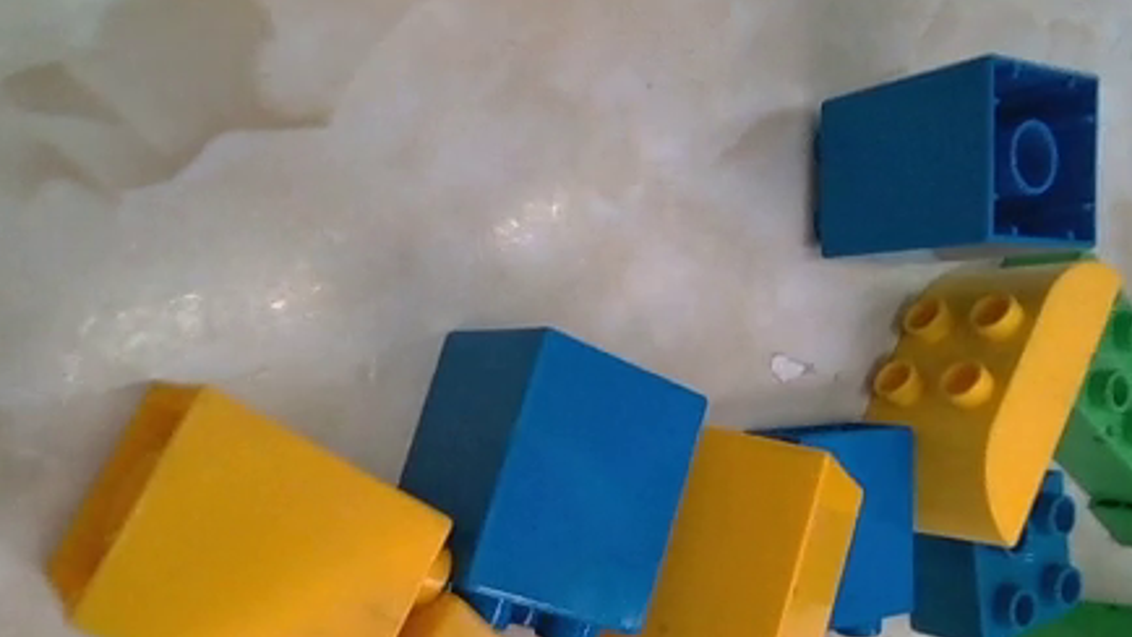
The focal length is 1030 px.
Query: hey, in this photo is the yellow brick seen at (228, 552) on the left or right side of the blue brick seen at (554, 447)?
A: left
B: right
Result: A: left
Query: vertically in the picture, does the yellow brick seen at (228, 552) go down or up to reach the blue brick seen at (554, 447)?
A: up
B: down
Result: A: up
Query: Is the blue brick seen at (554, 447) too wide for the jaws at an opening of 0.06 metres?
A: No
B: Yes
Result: A: No
